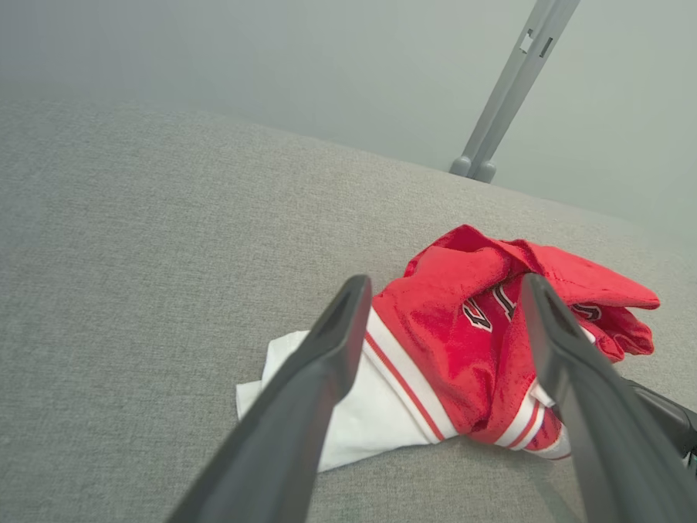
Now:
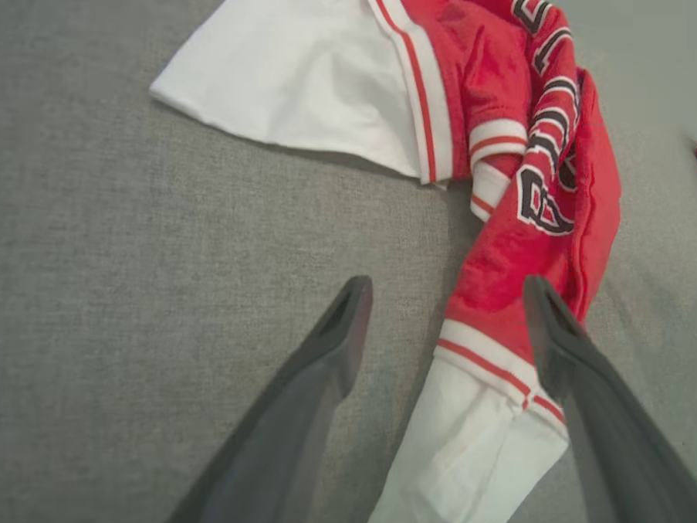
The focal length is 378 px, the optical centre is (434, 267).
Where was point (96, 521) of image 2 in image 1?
out of view
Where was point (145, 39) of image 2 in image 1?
[291, 300]
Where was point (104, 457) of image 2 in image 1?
out of view
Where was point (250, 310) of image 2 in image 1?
[359, 495]
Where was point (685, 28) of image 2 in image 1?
[692, 175]
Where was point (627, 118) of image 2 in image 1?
[643, 281]
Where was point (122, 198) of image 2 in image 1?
hidden
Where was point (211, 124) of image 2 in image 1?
hidden
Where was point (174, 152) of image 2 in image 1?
hidden
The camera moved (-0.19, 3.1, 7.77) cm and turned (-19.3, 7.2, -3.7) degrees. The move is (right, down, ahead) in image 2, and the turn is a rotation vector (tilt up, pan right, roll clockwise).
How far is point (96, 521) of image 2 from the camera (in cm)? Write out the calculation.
Match in image 1: out of view, so can't triangulate
Estimated depth ≈ 11.1 cm
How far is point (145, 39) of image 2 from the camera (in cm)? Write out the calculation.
Match in image 1: (291, 300)
Lens distortion: too large to triangulate
Estimated depth ≈ 15.8 cm
